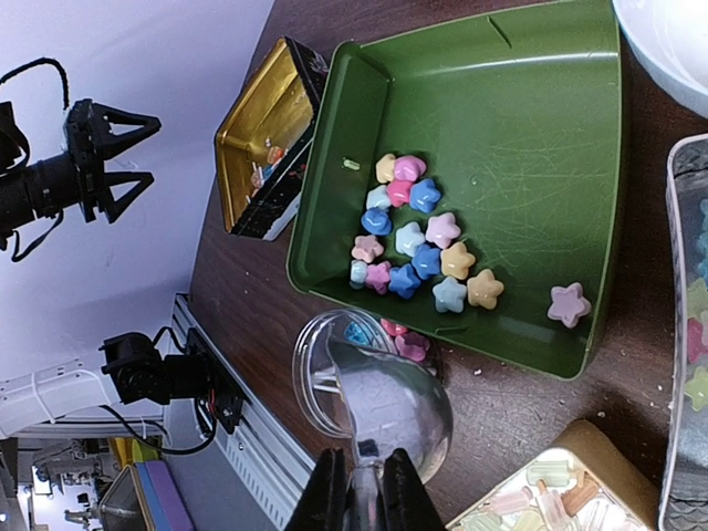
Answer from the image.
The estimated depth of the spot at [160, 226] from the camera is 59 centimetres.
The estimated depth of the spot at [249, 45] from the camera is 58 centimetres.
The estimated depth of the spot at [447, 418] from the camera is 12 centimetres.
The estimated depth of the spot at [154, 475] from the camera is 59 centimetres.
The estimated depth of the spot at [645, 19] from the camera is 11 centimetres.
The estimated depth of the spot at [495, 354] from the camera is 17 centimetres.
